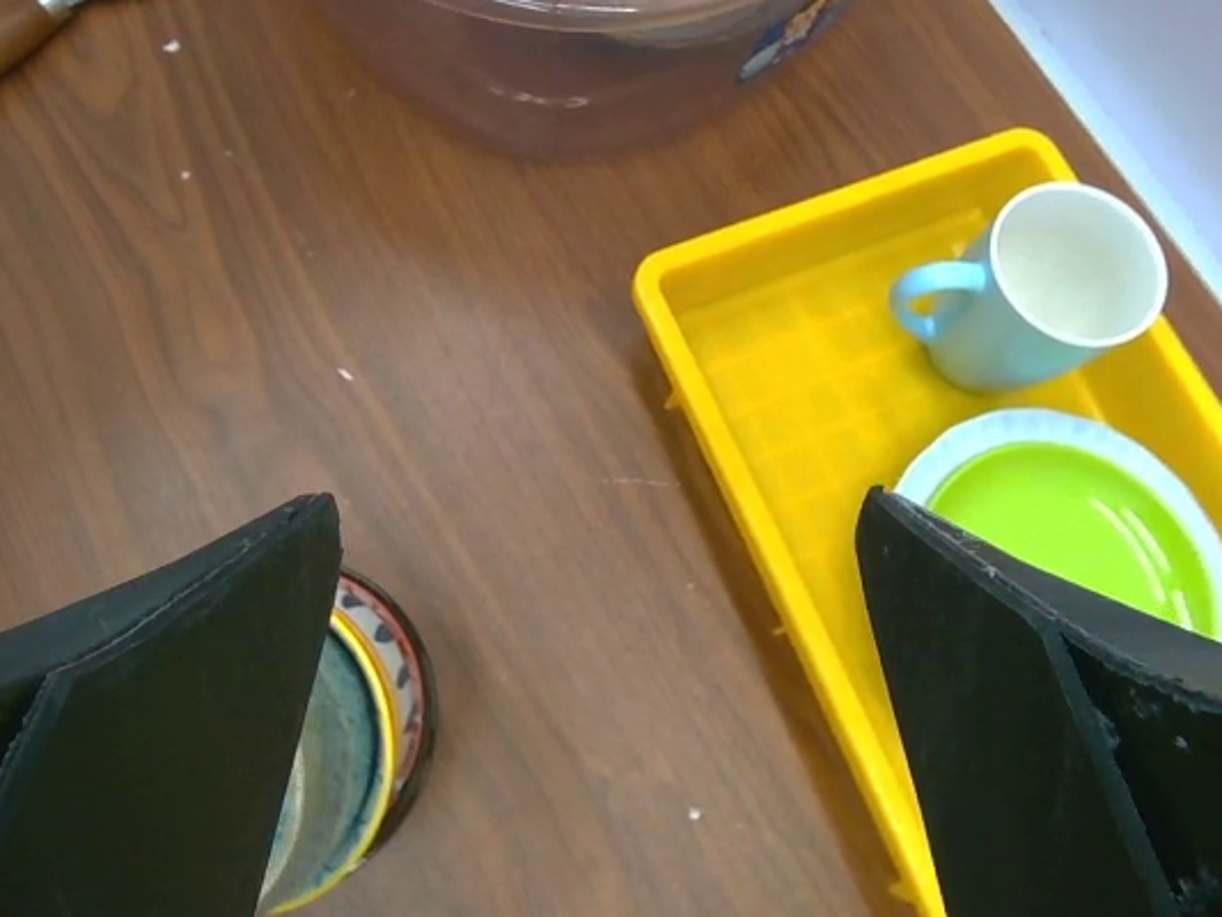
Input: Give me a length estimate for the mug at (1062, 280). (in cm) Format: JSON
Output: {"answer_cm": 11.7}
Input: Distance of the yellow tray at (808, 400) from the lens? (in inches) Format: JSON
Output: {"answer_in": 19.0}
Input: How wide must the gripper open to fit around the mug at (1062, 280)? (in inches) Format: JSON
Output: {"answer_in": 2.9}
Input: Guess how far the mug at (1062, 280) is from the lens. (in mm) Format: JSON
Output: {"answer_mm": 420}
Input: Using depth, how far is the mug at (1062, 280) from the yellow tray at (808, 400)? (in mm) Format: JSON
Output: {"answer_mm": 135}
